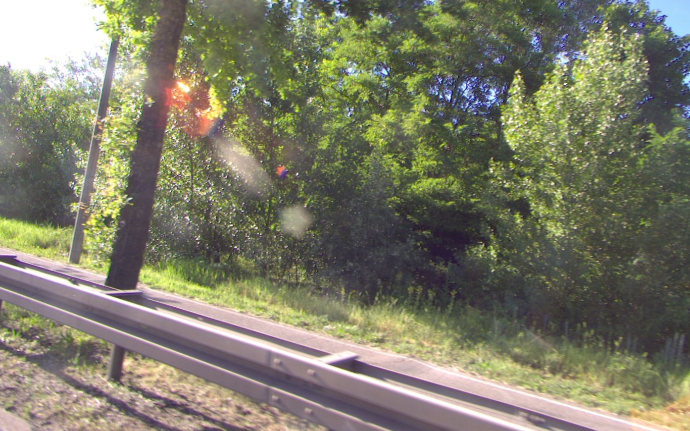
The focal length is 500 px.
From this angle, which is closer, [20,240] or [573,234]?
[573,234]

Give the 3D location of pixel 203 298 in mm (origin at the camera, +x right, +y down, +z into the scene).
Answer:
(-2486, 1404, 8762)

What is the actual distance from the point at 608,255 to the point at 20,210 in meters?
19.2

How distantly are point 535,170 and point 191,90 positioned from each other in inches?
289

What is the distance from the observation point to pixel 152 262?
41.6 ft

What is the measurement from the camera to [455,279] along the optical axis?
1210 centimetres

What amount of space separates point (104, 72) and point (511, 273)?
10.7 metres

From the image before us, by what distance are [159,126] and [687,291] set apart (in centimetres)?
1093

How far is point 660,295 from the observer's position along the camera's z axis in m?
8.84

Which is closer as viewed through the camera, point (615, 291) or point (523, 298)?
point (615, 291)

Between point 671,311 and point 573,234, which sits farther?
point 573,234

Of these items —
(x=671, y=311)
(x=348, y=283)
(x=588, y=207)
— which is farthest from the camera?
(x=348, y=283)

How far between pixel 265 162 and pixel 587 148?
22.4 ft

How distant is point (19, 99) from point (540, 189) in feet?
70.9

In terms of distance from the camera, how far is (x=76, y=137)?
17.1 metres

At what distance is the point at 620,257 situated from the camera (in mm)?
9567

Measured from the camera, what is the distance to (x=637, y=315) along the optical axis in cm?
935

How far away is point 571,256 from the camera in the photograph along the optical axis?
9.26 m

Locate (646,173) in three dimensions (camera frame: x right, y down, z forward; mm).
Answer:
(5812, -782, 9523)

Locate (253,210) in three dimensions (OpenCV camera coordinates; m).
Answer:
(-2.12, -0.11, 11.61)

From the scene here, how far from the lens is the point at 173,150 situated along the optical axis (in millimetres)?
12525

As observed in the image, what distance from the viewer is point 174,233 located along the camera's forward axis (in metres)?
13.0

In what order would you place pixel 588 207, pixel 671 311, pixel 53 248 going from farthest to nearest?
pixel 53 248
pixel 588 207
pixel 671 311
